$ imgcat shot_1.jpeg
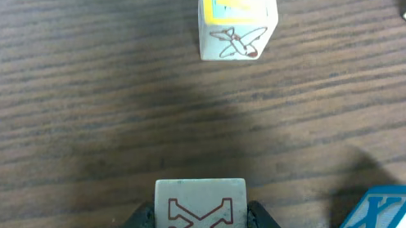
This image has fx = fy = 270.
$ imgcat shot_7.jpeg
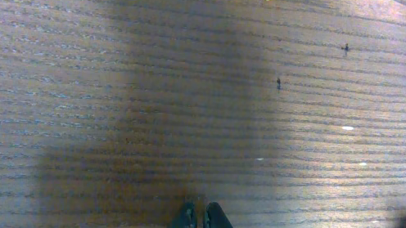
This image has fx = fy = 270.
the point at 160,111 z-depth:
97 mm
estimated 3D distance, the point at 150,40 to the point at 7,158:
61 mm
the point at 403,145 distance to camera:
125 mm
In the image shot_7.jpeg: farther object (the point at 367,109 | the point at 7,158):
the point at 367,109
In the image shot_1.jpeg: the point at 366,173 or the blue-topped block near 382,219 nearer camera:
the blue-topped block near 382,219
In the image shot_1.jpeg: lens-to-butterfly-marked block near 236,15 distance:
106 mm
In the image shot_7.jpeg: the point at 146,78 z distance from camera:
96 mm
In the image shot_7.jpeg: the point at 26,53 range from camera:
87 mm
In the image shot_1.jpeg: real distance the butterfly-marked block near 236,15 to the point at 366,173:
92 mm
